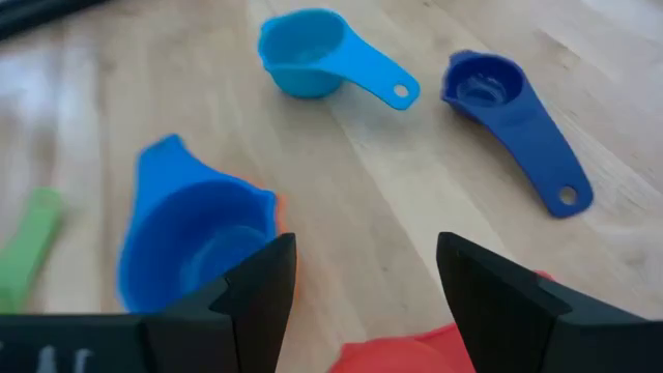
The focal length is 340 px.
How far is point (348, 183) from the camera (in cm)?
22.3
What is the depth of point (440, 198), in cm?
20.7
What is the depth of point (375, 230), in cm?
20.3
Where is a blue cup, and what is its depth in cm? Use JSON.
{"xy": [316, 31], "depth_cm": 26.8}
